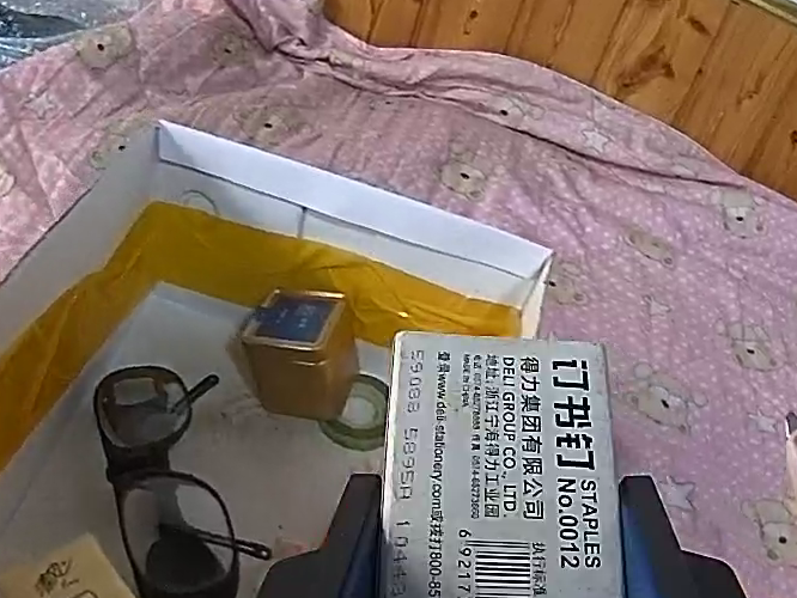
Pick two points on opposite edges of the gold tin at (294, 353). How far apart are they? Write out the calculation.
Actual size ≈ 6.9 cm
Edges: (291, 417), (297, 291)
Size in pixels = sqrt((297 - 291)^2 + (417 - 291)^2) = 126 px
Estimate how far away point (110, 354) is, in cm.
36.9
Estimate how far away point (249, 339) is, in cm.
36.1
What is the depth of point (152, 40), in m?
0.554
